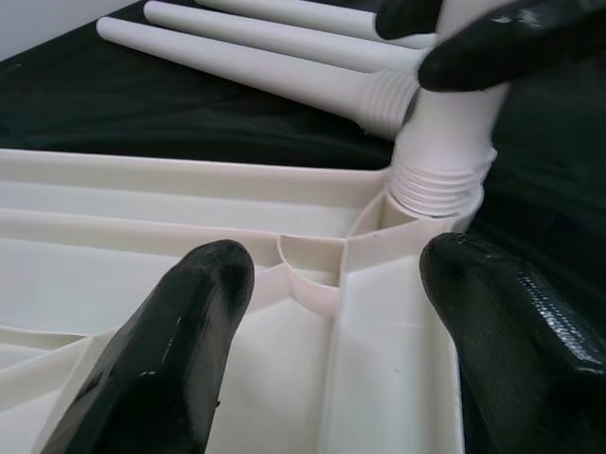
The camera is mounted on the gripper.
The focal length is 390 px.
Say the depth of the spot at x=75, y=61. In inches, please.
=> 16
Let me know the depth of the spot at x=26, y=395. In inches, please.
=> 6
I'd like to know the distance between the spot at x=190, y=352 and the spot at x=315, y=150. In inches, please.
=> 8
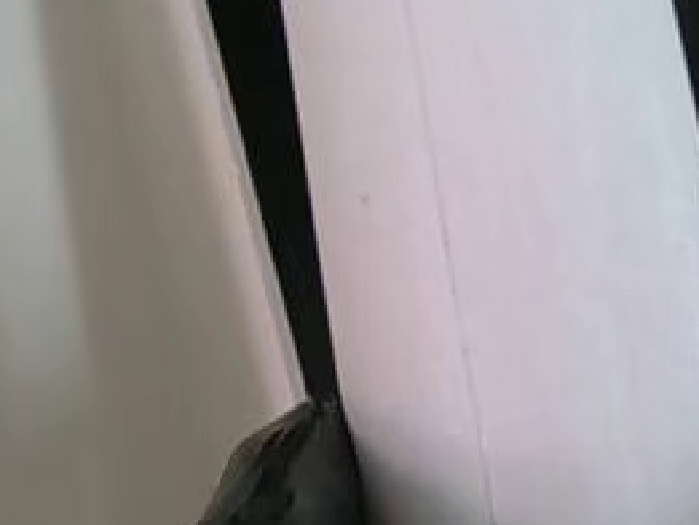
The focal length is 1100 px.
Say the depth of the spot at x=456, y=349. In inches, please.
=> 3
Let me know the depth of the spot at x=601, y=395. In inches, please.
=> 3
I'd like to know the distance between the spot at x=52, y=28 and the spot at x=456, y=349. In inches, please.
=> 3
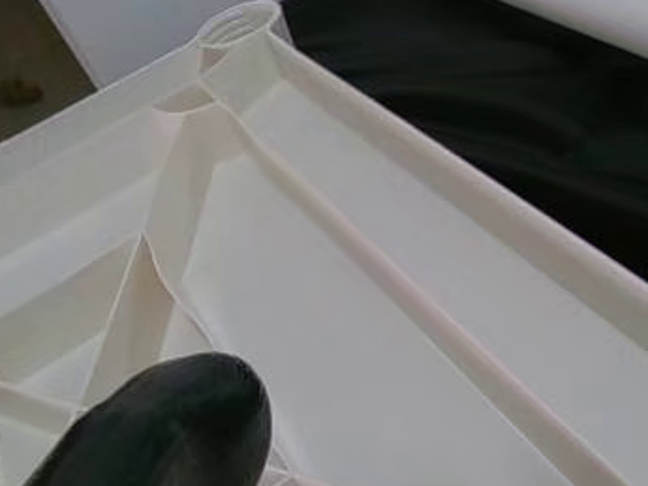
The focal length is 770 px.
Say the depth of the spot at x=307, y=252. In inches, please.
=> 12
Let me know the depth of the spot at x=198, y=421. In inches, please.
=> 3
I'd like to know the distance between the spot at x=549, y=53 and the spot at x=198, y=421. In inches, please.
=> 13
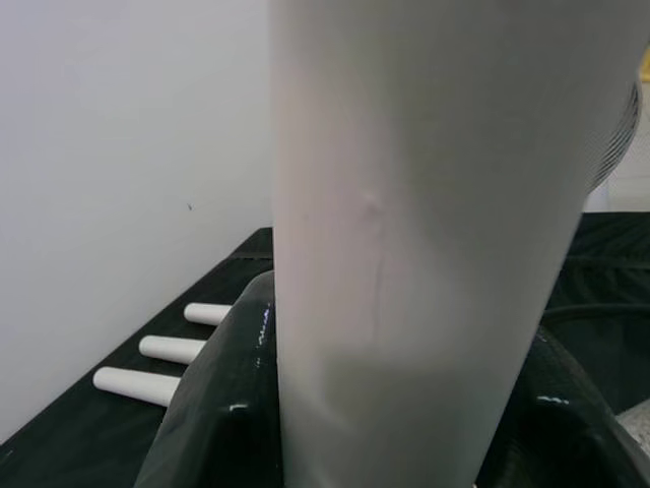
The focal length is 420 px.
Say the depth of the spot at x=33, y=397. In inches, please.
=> 16
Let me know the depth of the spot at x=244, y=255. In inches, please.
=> 26
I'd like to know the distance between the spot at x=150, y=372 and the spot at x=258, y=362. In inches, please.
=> 18
